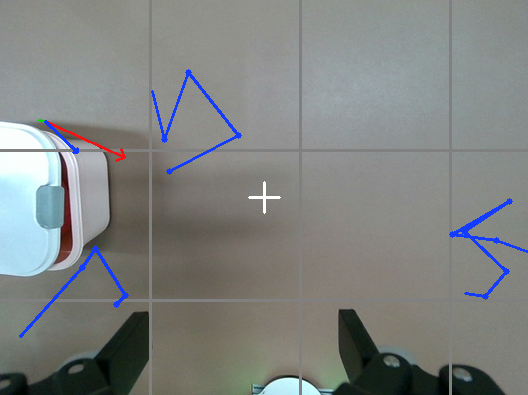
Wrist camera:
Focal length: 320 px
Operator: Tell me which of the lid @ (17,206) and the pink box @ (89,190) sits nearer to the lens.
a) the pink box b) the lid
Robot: b
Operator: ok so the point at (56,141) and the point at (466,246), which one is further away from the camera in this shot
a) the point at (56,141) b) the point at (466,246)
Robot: b
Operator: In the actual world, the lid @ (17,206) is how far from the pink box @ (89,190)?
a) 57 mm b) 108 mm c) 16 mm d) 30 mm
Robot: b
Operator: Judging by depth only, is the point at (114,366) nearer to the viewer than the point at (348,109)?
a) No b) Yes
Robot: b
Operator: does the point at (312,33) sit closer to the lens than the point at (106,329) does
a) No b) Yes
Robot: b
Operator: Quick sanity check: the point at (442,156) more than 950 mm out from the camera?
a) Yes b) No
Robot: b
